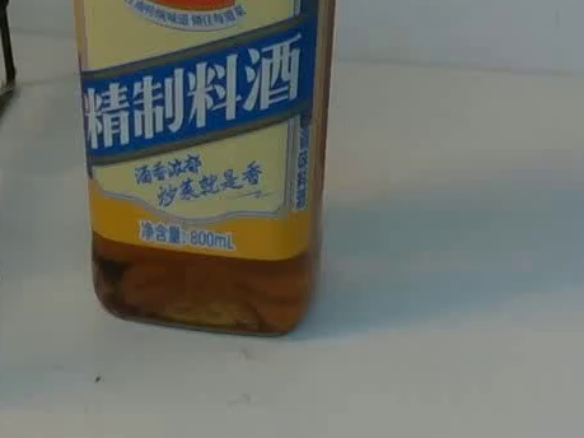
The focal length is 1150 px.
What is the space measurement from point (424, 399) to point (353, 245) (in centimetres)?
9.2

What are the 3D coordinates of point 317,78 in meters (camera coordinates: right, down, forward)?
(0.008, -0.042, 0.346)

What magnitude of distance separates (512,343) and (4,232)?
197mm

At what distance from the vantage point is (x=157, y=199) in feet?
1.20

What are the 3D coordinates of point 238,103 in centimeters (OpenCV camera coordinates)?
(-1.6, -3.4, 34.4)

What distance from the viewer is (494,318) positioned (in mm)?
413

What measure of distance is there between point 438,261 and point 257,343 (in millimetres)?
87

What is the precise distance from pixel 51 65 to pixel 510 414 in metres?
0.31

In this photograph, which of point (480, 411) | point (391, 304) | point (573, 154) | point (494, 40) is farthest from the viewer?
point (494, 40)

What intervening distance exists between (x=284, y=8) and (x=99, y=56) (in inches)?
2.28

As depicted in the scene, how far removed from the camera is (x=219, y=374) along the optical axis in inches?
14.97

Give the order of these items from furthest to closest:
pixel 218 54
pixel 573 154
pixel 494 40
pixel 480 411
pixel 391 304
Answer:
pixel 494 40, pixel 573 154, pixel 391 304, pixel 480 411, pixel 218 54

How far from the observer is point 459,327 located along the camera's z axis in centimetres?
40.8

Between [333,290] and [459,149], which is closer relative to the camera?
[333,290]

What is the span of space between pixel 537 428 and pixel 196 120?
0.476 ft

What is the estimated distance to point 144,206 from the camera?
369 mm

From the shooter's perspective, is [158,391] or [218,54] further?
[158,391]

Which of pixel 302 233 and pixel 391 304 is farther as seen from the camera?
pixel 391 304

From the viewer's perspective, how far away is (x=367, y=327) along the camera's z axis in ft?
1.33

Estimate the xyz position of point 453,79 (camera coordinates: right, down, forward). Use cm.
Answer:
(8.1, -6.9, 57.8)

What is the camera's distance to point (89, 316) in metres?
0.40

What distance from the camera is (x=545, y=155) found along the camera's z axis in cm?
51.8

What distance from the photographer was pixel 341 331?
0.40 metres
